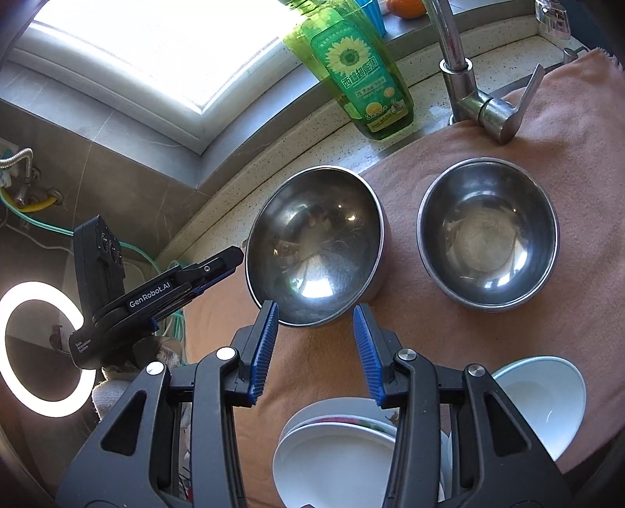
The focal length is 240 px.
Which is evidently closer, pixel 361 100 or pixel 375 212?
pixel 375 212

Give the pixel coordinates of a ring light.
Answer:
(42, 347)

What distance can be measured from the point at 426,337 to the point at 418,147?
0.197 metres

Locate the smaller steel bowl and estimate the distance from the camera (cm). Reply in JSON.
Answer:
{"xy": [488, 242], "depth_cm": 16.1}

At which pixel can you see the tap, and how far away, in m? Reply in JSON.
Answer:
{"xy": [473, 93], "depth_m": 0.169}

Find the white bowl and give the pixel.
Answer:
(543,395)

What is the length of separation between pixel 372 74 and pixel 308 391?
35.7 cm

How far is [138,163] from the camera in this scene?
1.051 feet

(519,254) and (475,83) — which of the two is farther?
(475,83)

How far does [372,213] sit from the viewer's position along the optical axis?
18.5cm

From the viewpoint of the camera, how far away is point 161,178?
0.368 m

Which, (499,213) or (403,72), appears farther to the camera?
(403,72)

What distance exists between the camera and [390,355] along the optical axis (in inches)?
3.05

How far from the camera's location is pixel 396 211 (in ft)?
0.768

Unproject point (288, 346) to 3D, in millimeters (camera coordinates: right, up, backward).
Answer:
(-30, -116, -263)

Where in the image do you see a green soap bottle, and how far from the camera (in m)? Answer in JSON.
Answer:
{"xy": [359, 70], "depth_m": 0.203}

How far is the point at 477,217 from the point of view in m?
0.164

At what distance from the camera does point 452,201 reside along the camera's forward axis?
163 mm

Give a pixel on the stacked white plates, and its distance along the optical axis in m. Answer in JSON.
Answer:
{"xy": [335, 453], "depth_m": 0.183}

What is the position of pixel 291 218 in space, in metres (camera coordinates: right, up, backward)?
(-0.022, 0.029, -0.244)

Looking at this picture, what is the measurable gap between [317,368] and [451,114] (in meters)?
0.361

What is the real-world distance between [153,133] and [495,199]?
55.3 cm

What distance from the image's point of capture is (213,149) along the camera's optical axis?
433mm
